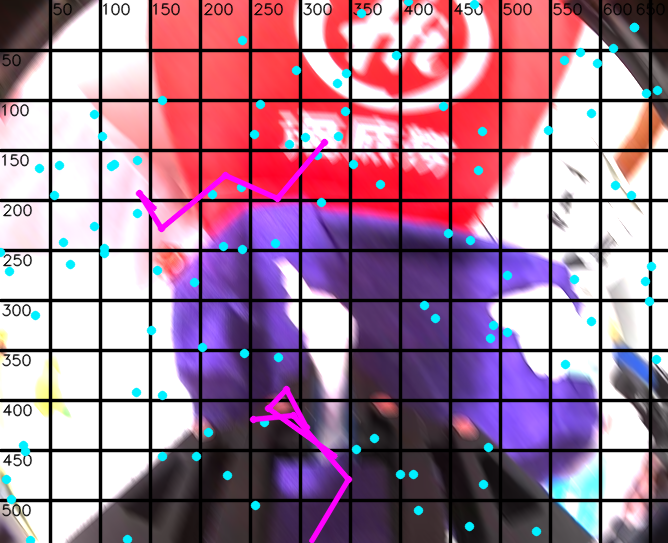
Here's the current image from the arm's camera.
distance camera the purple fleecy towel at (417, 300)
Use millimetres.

180

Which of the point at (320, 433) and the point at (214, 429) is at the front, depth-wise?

point at (214, 429)

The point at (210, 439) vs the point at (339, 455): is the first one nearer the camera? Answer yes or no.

yes

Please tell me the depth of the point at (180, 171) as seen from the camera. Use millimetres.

143

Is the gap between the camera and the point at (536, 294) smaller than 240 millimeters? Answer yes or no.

yes

